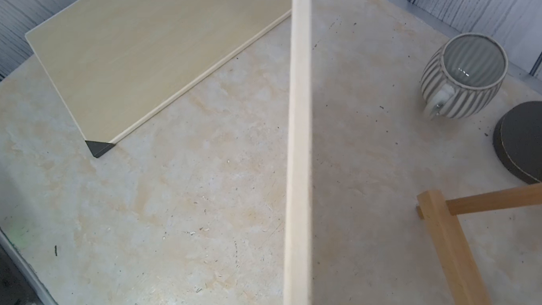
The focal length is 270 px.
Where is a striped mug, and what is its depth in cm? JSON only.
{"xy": [465, 71], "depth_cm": 37.0}
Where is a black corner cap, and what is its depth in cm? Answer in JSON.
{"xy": [97, 147], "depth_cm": 42.8}
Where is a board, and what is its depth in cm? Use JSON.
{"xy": [131, 46], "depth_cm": 47.7}
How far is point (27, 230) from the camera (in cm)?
40.2
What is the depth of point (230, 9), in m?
0.49
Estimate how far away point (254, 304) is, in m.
0.36
